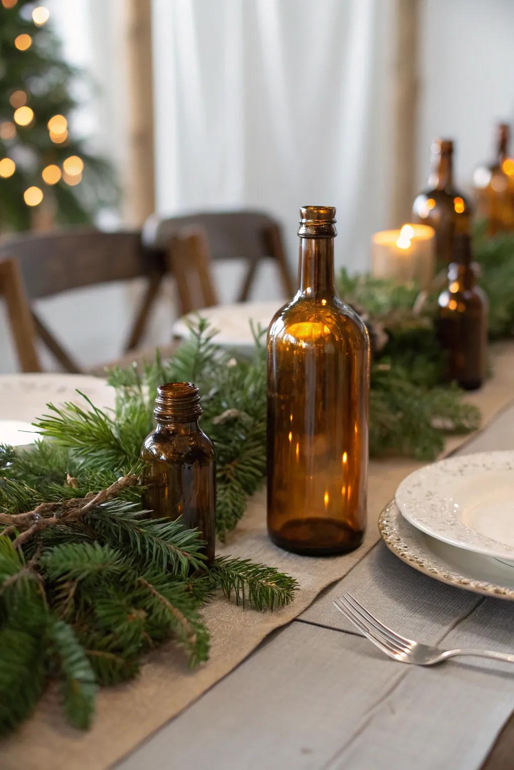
Estimate the camera's range to the chair back seen at <228, 239>.
A: 1359 cm
B: 773 cm
C: 439 cm
D: 250 cm
D
the camera and the lit candle seen at <404, 255> more than 300 cm apart?
A: No
B: Yes
A
Give me the range from the camera to the white dinner plate seen at <232, 323>.
A: 167 cm
B: 238 cm
C: 341 cm
D: 117 cm
A
Where along the depth axis is point <11, 114>, counting from the camera?
A: 548 cm
B: 323 cm
C: 191 cm
B
